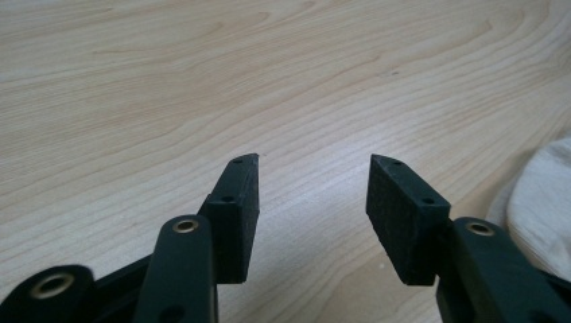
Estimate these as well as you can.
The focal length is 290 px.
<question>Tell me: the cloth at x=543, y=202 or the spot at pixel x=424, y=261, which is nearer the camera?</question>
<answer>the spot at pixel x=424, y=261</answer>
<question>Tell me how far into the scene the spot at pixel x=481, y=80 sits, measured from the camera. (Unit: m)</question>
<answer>0.221 m</answer>
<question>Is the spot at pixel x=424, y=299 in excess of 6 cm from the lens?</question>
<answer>yes</answer>
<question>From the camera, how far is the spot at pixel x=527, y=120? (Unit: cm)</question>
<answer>19.8 cm</answer>
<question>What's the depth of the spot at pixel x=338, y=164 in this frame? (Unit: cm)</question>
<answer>16.7 cm</answer>
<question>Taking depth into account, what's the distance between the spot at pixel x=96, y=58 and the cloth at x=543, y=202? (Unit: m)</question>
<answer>0.296 m</answer>
